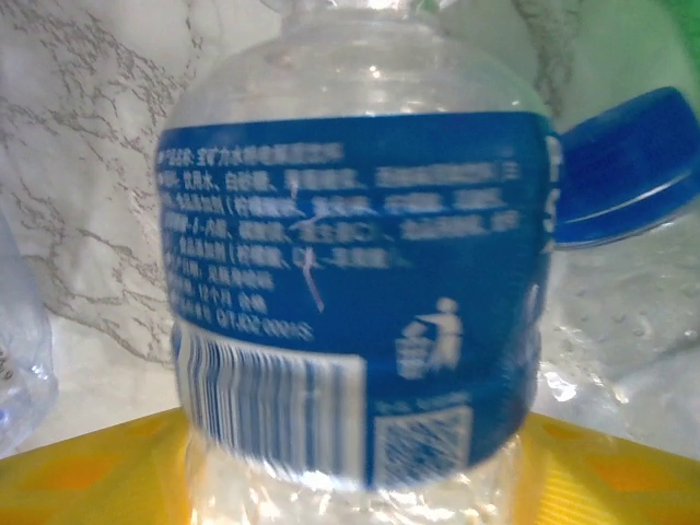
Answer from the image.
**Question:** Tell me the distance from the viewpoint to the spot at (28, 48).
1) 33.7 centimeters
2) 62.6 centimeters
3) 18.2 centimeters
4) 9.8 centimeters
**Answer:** 4

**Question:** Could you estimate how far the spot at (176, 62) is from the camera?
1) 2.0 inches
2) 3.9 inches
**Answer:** 2

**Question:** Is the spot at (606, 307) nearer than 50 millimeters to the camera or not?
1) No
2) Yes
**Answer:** 1

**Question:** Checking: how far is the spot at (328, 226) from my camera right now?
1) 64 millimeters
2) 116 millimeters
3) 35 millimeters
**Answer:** 1

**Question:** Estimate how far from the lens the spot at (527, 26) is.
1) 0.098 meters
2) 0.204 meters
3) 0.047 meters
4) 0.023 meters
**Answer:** 1

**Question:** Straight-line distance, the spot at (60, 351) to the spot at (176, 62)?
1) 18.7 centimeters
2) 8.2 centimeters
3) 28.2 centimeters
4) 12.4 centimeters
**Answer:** 2

